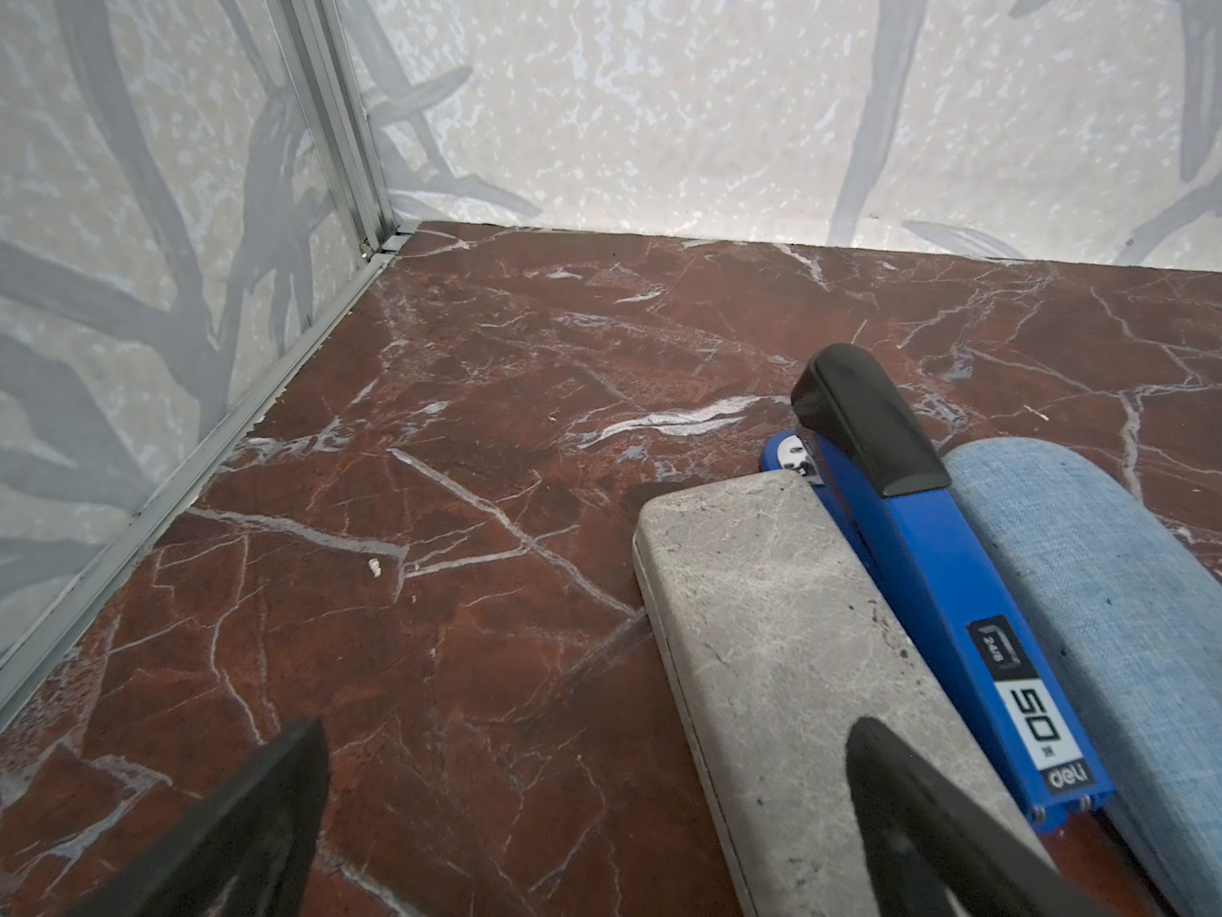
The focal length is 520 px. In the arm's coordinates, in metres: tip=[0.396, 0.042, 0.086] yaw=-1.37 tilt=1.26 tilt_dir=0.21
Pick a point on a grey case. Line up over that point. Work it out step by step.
Grey case: at (776, 620)
Where the gripper would land: (596, 849)
Error right in the image ~ 0.055 m
Error up in the image ~ 0.047 m
Image right, in the arm's axes = (cos(yaw), sin(yaw)) = (cos(-1.37), sin(-1.37)) = (0.199, -0.980)
Image up, in the arm's axes = (-sin(yaw), cos(yaw)) = (0.980, 0.199)
Move = error right * image right + error up * image up = 0.055 * (0.199, -0.980) + 0.047 * (0.980, 0.199) = (0.057, -0.045) m
Goal = tip + move = (0.396, 0.042) + (0.057, -0.045) = (0.453, -0.003) m
Length of the move = sqrt(0.057**2 + (-0.045)**2) = 0.073 m
Lined up before the move (within 0.02 m)? 0.073 >= 0.02, so no
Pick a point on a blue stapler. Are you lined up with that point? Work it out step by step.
Blue stapler: at (934, 555)
Where the gripper would land: (596, 849)
Error right in the image ~ 0.105 m
Error up in the image ~ 0.060 m
Image right, in the arm's axes = (cos(yaw), sin(yaw)) = (cos(-1.37), sin(-1.37)) = (0.199, -0.980)
Image up, in the arm's axes = (-sin(yaw), cos(yaw)) = (0.980, 0.199)
Move = error right * image right + error up * image up = 0.105 * (0.199, -0.980) + 0.060 * (0.980, 0.199) = (0.080, -0.091) m
Goal = tip + move = (0.396, 0.042) + (0.080, -0.091) = (0.476, -0.049) m
Length of the move = sqrt(0.080**2 + (-0.091)**2) = 0.121 m
Lined up (within 0.02 m)? 0.121 >= 0.02, so no
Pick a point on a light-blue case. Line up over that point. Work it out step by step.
Light-blue case: at (1133, 620)
Where the gripper would land: (596, 849)
Error right in the image ~ 0.159 m
Error up in the image ~ 0.043 m
Image right, in the arm's axes = (cos(yaw), sin(yaw)) = (cos(-1.37), sin(-1.37)) = (0.199, -0.980)
Image up, in the arm's axes = (-sin(yaw), cos(yaw)) = (0.980, 0.199)
Move = error right * image right + error up * image up = 0.159 * (0.199, -0.980) + 0.043 * (0.980, 0.199) = (0.074, -0.147) m
Goal = tip + move = (0.396, 0.042) + (0.074, -0.147) = (0.470, -0.105) m
Length of the move = sqrt(0.074**2 + (-0.147)**2) = 0.165 m
Lined up before the move (within 0.02 m)? 0.165 >= 0.02, so no
